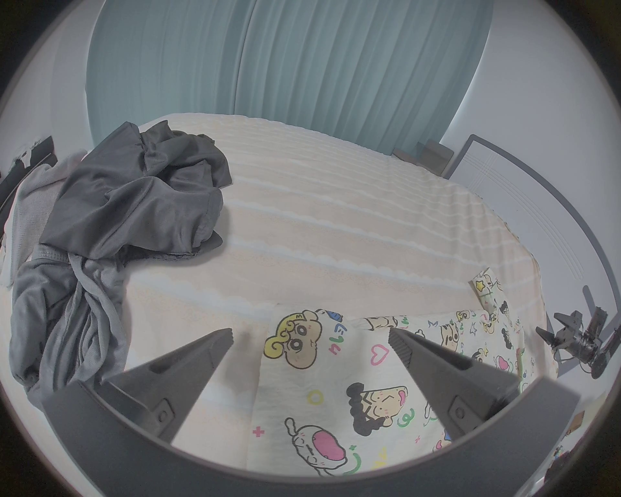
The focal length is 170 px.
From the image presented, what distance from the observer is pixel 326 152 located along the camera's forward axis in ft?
1.820

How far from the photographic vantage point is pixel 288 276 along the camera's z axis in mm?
182

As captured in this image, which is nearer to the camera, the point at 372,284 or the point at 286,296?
the point at 286,296

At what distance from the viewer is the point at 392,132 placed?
3.678ft

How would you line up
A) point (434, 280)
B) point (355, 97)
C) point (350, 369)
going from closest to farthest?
point (350, 369) → point (434, 280) → point (355, 97)

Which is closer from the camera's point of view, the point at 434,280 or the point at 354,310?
the point at 354,310

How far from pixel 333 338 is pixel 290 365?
0.143 feet

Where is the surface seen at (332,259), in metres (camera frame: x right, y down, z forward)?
(0.029, 0.014, 0.214)

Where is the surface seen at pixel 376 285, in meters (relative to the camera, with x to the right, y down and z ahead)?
(0.086, 0.047, 0.204)

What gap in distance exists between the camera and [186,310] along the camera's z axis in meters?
0.127

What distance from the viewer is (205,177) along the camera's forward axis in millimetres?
202

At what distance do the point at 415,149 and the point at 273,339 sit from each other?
5.744 feet

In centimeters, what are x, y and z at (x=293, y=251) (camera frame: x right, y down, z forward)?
(-2.0, 0.4, 20.8)

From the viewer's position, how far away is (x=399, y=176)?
61.8 centimetres

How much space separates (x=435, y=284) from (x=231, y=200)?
0.358 metres

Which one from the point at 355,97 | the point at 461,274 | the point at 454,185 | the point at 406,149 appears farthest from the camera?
the point at 406,149

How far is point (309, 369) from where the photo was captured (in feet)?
0.381

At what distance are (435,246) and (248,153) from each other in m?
0.502

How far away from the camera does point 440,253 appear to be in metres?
0.302

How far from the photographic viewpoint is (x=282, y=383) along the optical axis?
0.106 m

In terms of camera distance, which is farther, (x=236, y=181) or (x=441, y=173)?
(x=441, y=173)

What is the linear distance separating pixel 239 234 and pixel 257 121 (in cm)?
80.2

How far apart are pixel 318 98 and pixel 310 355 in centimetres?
140.3
